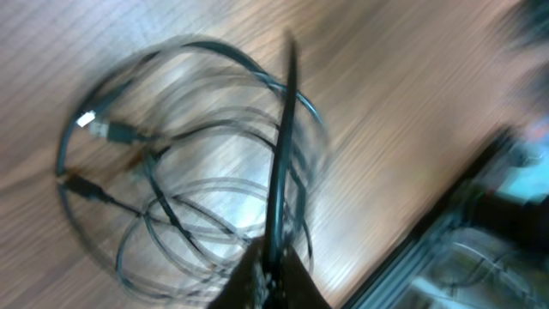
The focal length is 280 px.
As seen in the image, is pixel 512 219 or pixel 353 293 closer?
pixel 512 219

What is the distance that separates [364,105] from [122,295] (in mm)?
307

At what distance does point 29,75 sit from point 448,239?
514 mm

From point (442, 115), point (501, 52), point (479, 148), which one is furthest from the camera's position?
point (479, 148)

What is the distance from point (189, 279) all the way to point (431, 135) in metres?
0.350

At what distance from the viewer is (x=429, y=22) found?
0.327m

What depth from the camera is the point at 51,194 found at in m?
0.205

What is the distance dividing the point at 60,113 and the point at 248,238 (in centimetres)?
19.4

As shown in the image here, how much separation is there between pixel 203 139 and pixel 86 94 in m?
0.092

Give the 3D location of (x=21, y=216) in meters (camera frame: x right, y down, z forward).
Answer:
(-0.184, 0.045, 0.200)

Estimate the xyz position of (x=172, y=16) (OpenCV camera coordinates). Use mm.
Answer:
(-78, -106, 212)

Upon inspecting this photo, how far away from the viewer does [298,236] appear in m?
0.319

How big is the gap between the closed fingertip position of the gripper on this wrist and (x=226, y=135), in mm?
171

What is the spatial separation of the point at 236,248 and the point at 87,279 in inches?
5.10

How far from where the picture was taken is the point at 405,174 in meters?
0.374

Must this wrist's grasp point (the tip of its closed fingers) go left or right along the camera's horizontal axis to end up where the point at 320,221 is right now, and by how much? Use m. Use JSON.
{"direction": "right", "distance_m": 0.054}

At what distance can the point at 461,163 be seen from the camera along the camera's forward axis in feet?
1.395

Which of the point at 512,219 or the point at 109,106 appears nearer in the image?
the point at 109,106

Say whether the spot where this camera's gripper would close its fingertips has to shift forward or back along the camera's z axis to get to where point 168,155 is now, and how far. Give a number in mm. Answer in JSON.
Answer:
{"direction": "forward", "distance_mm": 140}

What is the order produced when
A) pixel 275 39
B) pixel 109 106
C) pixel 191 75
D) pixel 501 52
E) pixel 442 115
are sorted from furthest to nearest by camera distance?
1. pixel 501 52
2. pixel 442 115
3. pixel 275 39
4. pixel 191 75
5. pixel 109 106

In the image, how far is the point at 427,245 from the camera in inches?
15.91

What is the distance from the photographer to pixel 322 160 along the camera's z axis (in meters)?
0.307

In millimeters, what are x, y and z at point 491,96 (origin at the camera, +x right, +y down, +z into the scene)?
(327, -88, 418)

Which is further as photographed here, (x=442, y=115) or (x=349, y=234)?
(x=442, y=115)

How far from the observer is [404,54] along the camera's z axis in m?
0.322

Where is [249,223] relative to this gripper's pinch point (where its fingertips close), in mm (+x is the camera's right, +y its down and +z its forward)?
(-26, 37, 191)

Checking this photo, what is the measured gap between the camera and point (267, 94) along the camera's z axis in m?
0.260
